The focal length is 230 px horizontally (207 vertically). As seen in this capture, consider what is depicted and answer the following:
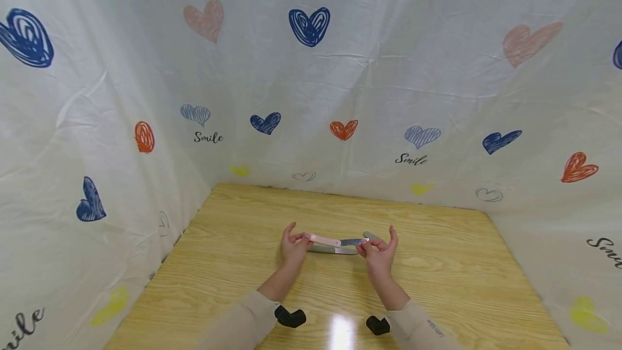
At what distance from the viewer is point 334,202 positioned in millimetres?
833

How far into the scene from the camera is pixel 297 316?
1.434ft

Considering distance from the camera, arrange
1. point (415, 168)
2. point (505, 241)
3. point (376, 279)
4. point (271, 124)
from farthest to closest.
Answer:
point (505, 241), point (415, 168), point (271, 124), point (376, 279)

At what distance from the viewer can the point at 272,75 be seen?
0.511 meters

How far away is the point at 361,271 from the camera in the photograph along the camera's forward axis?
0.640 meters

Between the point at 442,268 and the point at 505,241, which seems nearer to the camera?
the point at 442,268

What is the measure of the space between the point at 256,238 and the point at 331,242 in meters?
0.240

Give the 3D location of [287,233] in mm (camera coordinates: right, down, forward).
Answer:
(-69, 171, 597)

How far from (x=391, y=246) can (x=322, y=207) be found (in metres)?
0.306

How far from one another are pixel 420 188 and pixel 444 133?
0.890ft

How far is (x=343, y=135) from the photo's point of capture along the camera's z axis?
1.998ft

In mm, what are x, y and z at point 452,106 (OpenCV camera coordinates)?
(316, -173, 513)

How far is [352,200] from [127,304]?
0.696 meters

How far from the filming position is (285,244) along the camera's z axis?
575 mm

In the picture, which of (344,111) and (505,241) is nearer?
(344,111)

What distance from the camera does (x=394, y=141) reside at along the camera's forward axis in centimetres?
60.6

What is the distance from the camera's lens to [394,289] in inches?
18.62

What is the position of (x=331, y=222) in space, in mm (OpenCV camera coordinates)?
(62, 176, 758)

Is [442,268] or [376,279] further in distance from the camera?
[442,268]

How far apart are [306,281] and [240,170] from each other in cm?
45.3

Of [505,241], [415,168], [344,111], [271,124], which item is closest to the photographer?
[344,111]

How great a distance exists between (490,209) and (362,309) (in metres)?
0.629

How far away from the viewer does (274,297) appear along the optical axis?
18.18 inches
